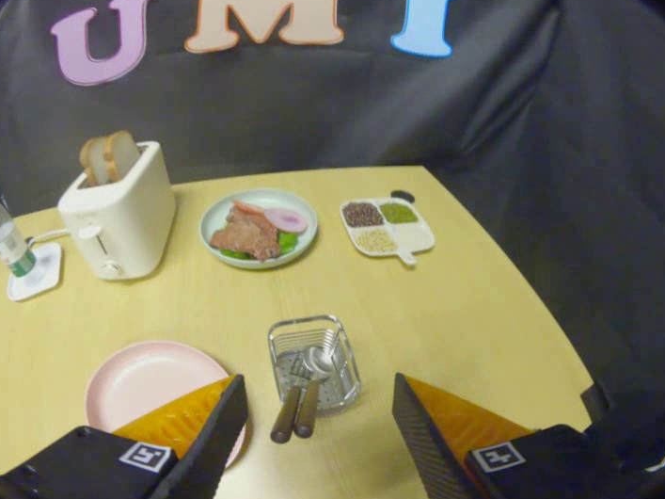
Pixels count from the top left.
distance from camera to the point at x=271, y=77	0.60 metres
distance between the point at x=474, y=54 and the point at x=271, y=77	0.54 metres
farther-by the point at x=474, y=54 vs the point at x=428, y=344	0.19 metres
